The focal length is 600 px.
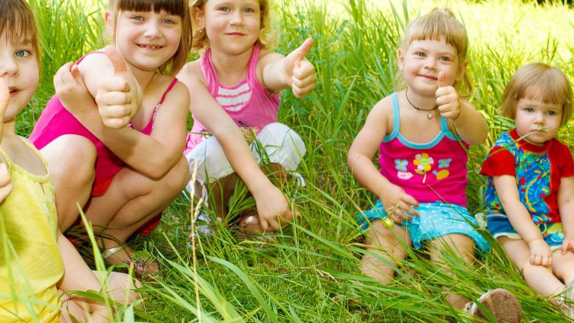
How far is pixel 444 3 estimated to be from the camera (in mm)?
4054

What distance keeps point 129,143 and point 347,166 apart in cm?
106

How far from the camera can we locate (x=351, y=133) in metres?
2.82

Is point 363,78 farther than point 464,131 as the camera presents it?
Yes

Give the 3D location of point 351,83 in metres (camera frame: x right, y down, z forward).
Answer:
(0.29, -0.35, 2.69)

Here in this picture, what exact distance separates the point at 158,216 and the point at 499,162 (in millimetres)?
1290

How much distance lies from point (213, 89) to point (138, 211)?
0.71m

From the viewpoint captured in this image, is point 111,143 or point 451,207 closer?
point 111,143

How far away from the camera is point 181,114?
206 cm

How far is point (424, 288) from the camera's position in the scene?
1.87 m

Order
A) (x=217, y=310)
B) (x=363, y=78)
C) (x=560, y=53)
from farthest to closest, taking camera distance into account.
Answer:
(x=560, y=53) → (x=363, y=78) → (x=217, y=310)

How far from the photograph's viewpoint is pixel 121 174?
6.77 feet

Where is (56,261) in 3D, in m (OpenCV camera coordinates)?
(-0.59, 0.25, 1.51)

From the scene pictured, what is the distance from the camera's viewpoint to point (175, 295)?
128 centimetres

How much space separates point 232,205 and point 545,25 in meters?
4.71

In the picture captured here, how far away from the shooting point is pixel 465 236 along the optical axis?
2.24 metres

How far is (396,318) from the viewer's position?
1748 millimetres

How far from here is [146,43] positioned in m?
1.98

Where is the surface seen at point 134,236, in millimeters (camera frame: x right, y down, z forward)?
(-577, 282, 2264)

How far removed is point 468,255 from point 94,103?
1.39 meters

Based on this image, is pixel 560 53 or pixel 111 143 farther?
pixel 560 53

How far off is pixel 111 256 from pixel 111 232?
0.31 ft

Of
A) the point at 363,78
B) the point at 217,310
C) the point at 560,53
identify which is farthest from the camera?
the point at 560,53
